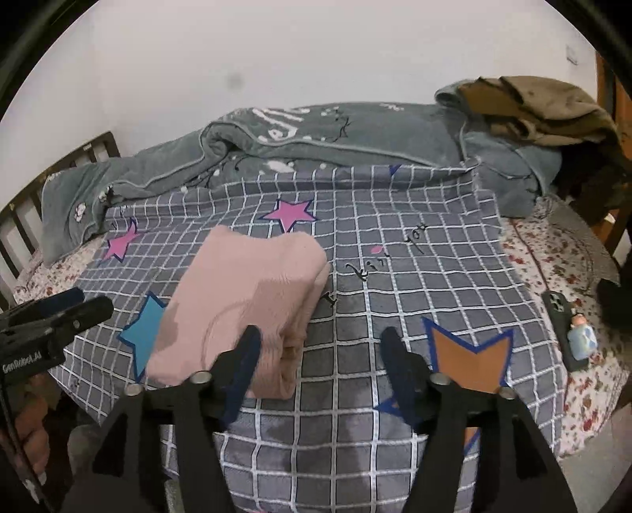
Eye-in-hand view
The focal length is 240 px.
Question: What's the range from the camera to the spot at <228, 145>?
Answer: Close to 54 cm.

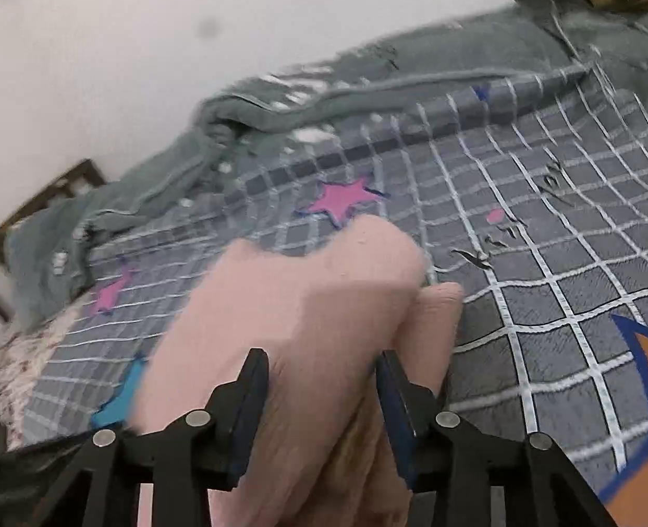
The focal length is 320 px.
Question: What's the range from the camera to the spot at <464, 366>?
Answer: Close to 15 cm.

